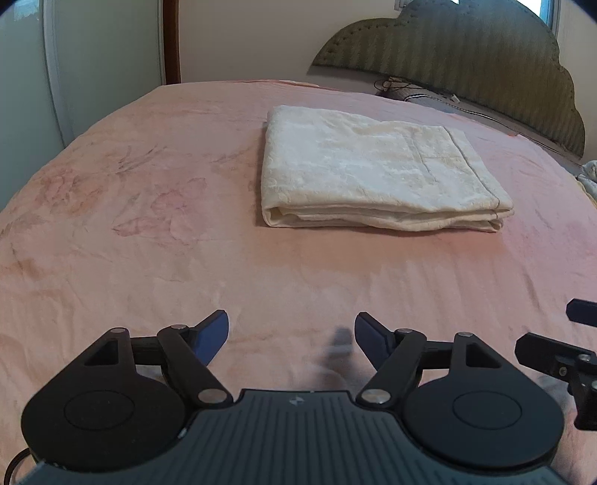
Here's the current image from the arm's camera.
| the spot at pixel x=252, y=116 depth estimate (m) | 0.423 |
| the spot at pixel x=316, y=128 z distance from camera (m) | 0.301 |
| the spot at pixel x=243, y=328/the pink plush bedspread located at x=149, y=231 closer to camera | spot at pixel x=243, y=328 |
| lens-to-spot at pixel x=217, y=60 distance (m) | 1.173 |
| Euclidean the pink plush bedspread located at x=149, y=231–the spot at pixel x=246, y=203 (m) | 0.092 |
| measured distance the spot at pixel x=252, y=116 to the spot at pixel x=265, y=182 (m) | 0.259 |
